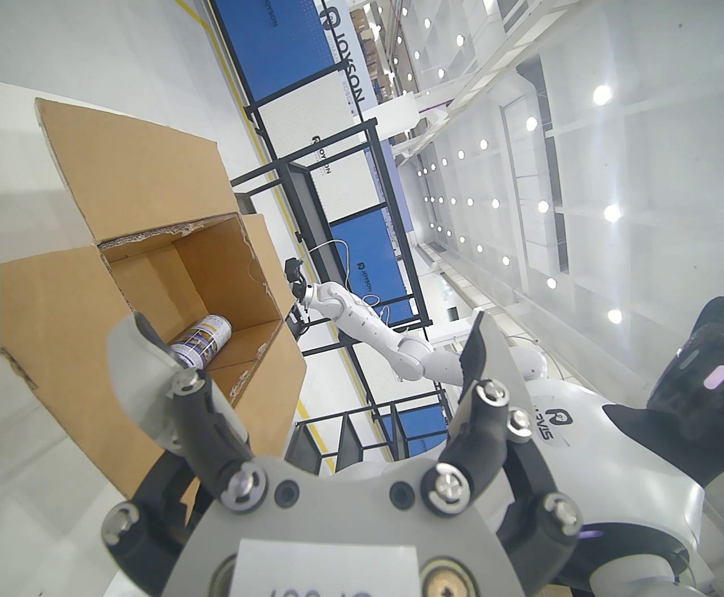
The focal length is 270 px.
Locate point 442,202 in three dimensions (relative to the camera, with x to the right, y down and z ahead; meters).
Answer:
(2.277, -2.387, 6.310)

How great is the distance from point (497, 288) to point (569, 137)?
3043 millimetres

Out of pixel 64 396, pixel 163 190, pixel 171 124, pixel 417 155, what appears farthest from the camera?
pixel 417 155

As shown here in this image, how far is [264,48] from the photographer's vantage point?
8.466 ft

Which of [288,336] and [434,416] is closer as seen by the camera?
[288,336]

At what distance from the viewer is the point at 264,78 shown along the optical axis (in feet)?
8.819

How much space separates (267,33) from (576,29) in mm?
3814

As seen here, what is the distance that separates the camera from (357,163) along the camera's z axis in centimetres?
288.7

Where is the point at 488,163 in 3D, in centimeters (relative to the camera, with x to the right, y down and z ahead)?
(274.3, -269.1, 507.9)

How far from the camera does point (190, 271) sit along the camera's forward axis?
543 mm

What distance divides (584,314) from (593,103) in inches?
124.64

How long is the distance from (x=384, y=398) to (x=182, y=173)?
369.5cm

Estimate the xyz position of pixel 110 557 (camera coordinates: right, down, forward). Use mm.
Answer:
(-281, 303, 282)

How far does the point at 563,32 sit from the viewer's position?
3.123 meters

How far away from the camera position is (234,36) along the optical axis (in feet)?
8.376

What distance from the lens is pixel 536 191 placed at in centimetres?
441.8

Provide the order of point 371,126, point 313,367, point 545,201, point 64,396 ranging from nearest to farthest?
point 64,396 → point 371,126 → point 313,367 → point 545,201

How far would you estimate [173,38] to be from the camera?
1826 millimetres

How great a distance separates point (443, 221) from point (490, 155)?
176.5cm

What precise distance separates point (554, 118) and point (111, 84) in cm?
521.1

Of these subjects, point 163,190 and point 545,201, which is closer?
point 163,190

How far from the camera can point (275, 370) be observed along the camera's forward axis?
0.468 meters

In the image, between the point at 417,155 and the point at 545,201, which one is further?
the point at 417,155
